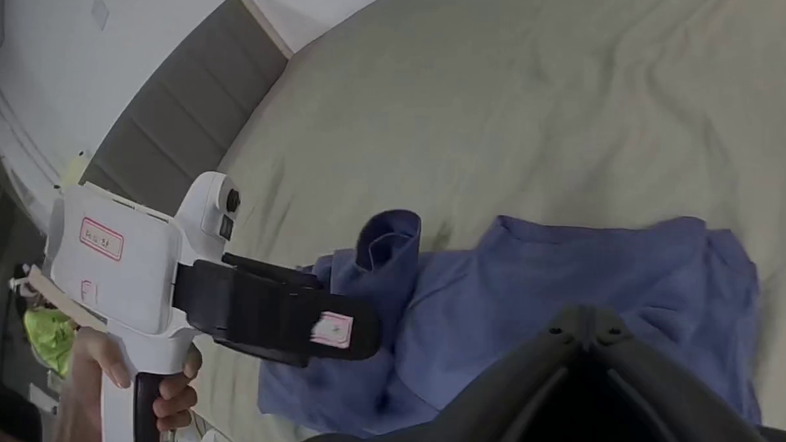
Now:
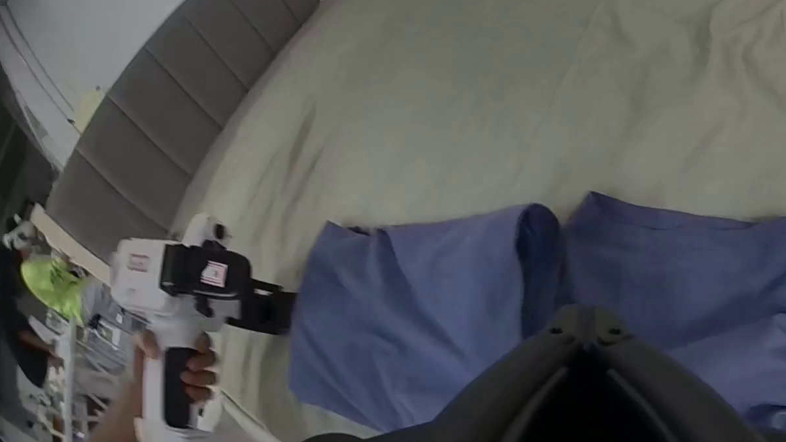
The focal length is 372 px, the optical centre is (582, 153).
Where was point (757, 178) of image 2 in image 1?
[652, 188]
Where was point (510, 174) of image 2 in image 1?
[440, 208]
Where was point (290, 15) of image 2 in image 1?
[260, 77]
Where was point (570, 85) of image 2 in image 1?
[492, 123]
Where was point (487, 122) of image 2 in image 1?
[423, 164]
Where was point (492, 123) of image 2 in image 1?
[428, 164]
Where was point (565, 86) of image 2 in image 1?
[488, 124]
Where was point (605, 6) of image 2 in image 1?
[528, 45]
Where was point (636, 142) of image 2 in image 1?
[544, 168]
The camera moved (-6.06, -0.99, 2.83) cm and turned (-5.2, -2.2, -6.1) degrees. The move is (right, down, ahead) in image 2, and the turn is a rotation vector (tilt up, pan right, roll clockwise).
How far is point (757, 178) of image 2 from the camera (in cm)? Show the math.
In image 1: (652, 188)
Lens distortion: too large to triangulate
Depth ≈ 23.7 cm
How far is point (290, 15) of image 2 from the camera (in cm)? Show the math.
In image 1: (260, 77)
Lens distortion: too large to triangulate
Depth ≈ 94.2 cm
